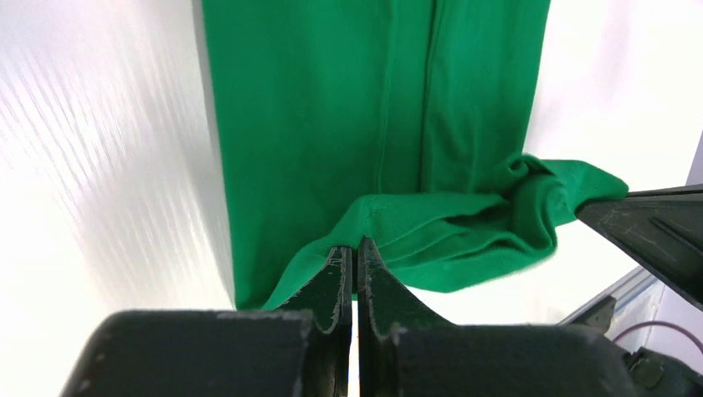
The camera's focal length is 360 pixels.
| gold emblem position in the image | not in this picture |
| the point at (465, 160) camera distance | 26 cm |
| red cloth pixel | not visible |
